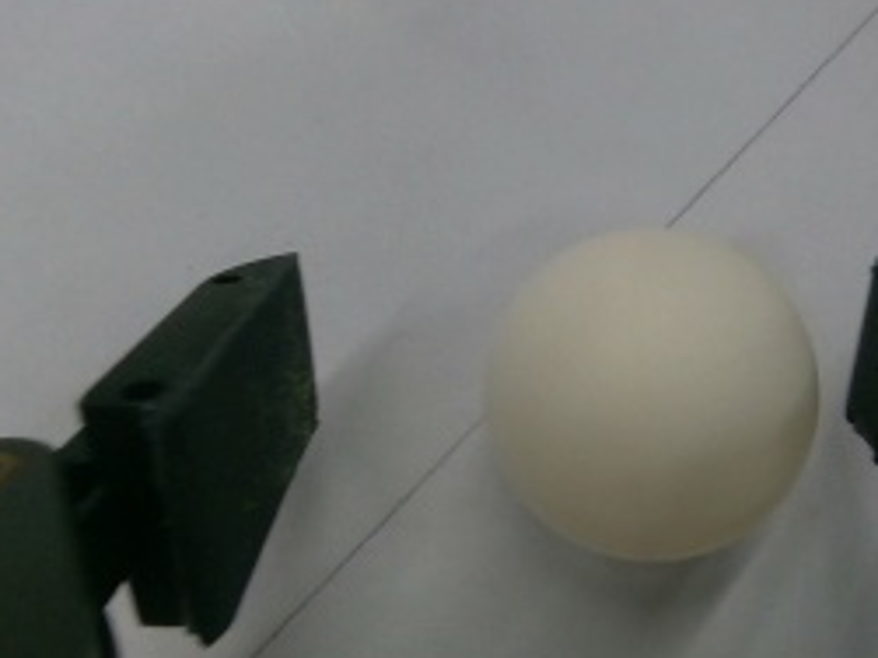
Operator: is the small white ball at [652, 393] thinner than 20 millimetres across
Robot: no
